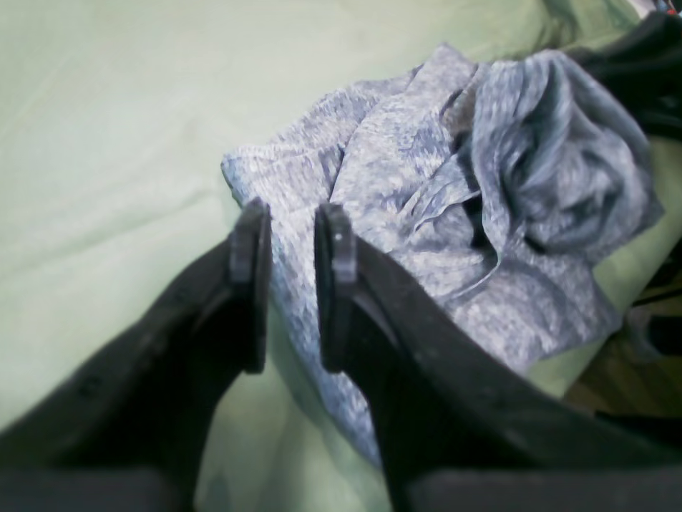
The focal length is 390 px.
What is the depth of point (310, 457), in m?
0.181
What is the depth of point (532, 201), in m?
0.214
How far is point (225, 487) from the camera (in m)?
0.169
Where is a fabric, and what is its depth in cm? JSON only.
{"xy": [529, 158], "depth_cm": 21.1}
